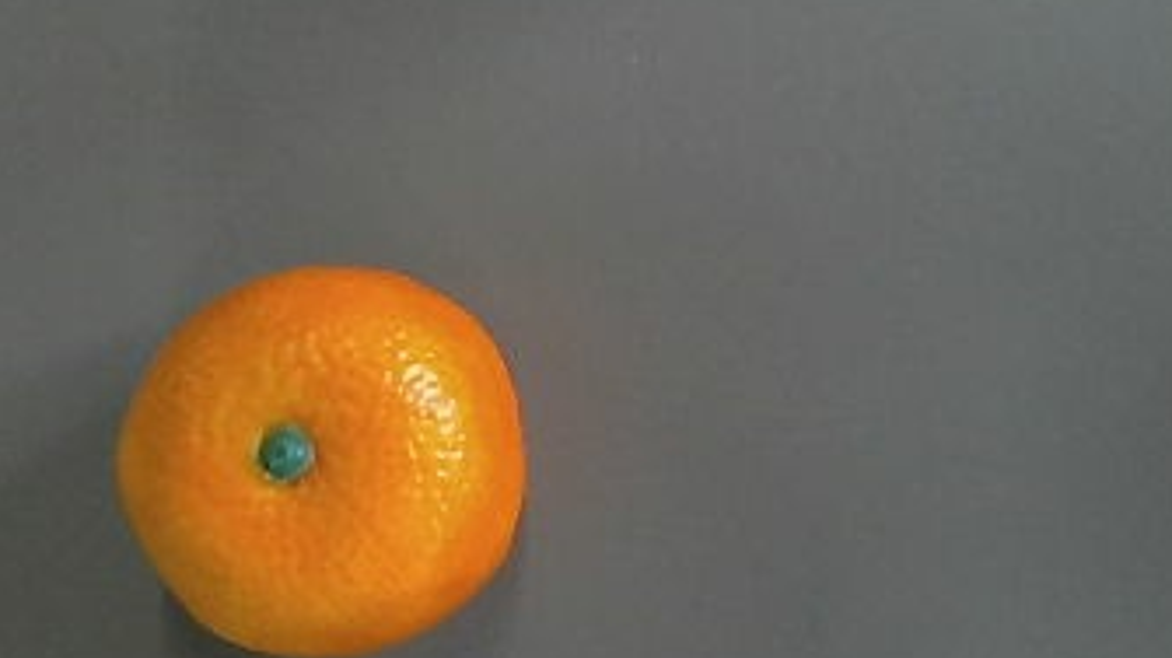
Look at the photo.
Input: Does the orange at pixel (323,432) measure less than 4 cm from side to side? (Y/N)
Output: N
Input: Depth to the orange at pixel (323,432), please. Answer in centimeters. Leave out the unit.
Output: 27.8
